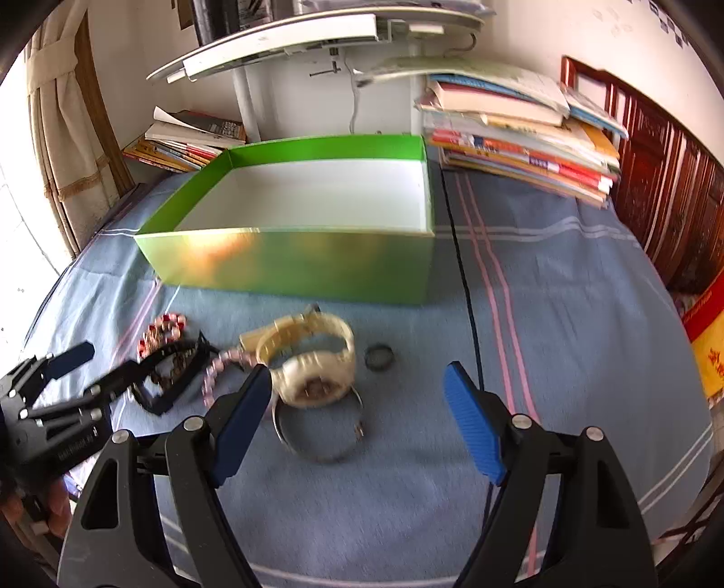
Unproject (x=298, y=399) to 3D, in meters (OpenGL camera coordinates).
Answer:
(-0.035, -0.062, -0.154)

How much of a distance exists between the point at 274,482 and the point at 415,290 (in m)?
0.164

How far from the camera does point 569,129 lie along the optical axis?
25.1 centimetres

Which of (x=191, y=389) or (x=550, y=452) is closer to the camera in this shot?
(x=550, y=452)

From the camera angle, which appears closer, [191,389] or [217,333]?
[191,389]

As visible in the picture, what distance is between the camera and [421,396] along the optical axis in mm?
171

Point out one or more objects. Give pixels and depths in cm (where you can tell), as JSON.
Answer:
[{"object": "empty green box", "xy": [294, 267], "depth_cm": 20.3}, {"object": "small dark ring", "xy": [378, 358]}, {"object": "white watch", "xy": [316, 367], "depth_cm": 14.7}, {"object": "black cable", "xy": [467, 294]}, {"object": "silver bangle", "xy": [316, 455]}]

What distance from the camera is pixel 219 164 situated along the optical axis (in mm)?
320

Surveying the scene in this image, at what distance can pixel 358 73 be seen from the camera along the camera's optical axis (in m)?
0.266

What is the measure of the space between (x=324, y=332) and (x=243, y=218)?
21.0 cm

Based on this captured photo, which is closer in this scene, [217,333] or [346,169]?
[217,333]

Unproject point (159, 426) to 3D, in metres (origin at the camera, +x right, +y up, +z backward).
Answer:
(-0.155, -0.104, -0.159)

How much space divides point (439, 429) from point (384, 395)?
0.141 feet

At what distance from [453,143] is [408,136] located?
0.357ft

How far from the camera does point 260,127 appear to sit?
542 mm

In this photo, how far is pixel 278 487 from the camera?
0.135 metres

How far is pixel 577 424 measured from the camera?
135 mm

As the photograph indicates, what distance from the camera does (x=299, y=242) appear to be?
18.2 cm
